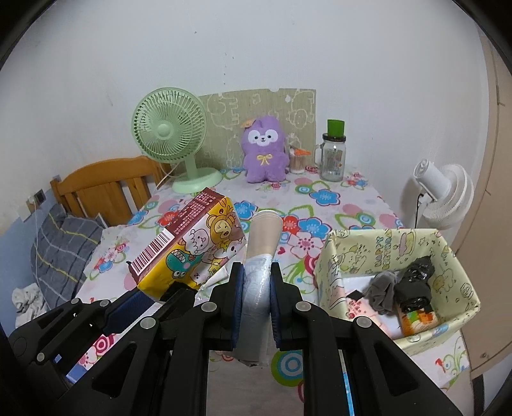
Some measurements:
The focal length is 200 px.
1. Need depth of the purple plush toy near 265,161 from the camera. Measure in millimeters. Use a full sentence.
Along the camera's viewing axis, the purple plush toy near 265,161 is 558 mm out.
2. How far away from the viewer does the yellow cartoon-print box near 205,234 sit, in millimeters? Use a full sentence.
The yellow cartoon-print box near 205,234 lies at roughly 112 mm from the camera.
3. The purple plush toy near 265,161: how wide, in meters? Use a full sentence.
Edge to edge, the purple plush toy near 265,161 spans 0.124 m.
